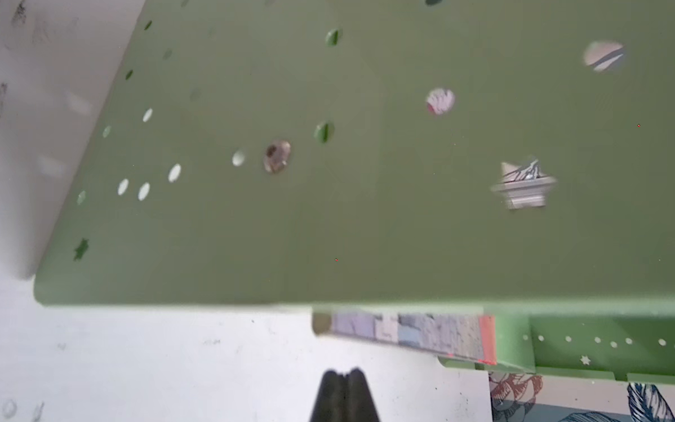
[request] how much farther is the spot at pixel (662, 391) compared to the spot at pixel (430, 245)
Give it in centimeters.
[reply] 63.4 cm
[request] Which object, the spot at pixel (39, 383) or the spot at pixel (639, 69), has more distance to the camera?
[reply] the spot at pixel (39, 383)
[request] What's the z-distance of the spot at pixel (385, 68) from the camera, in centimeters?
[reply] 9.2 cm
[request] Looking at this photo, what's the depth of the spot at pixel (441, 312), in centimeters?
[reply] 7.1 cm
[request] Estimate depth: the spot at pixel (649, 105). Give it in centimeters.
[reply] 5.9 cm
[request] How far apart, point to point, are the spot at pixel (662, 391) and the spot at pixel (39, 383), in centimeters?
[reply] 91.7 cm
